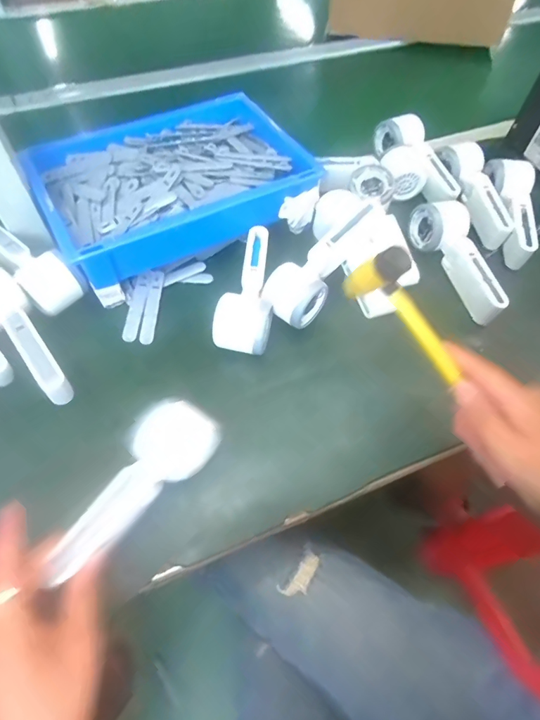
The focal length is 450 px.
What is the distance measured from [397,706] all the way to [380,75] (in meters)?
1.120

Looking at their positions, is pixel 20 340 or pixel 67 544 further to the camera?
pixel 20 340

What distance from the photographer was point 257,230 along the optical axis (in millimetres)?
542

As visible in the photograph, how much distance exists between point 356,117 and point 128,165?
76.8 cm

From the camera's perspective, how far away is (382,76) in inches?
38.99

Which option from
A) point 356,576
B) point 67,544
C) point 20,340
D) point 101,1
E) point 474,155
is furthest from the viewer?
point 101,1

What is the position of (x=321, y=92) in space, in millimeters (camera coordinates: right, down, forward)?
(124, -641, 1069)

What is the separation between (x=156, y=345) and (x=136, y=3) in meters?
0.854

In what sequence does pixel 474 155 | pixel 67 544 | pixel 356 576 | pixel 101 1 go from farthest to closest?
pixel 101 1
pixel 474 155
pixel 356 576
pixel 67 544

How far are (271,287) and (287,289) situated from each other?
0.68 inches

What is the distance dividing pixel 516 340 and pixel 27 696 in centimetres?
61.6

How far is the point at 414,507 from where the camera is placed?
3.350ft

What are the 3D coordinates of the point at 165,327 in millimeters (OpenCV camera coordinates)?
(-116, -36, 497)

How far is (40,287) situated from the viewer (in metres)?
0.478

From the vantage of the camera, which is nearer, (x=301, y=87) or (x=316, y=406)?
(x=316, y=406)

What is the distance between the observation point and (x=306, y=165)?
0.539 metres

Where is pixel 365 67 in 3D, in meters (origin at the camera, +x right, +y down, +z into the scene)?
(0.212, -0.646, 0.985)

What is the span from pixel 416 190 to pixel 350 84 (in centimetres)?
58.8

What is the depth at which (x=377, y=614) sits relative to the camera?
45.2 cm

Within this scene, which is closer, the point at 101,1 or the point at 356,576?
the point at 356,576

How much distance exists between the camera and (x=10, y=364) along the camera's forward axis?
0.448 m

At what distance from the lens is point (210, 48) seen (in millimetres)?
1018

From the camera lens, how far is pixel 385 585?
482 millimetres
